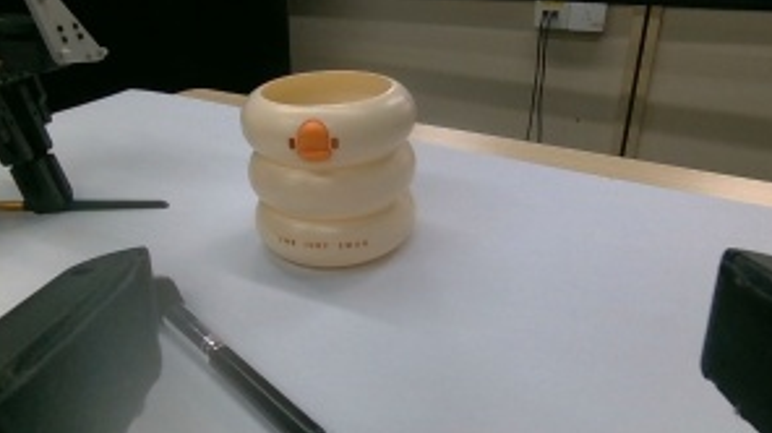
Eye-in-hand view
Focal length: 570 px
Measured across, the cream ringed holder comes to 9.6 cm.
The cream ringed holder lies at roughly 29.8 cm from the camera.
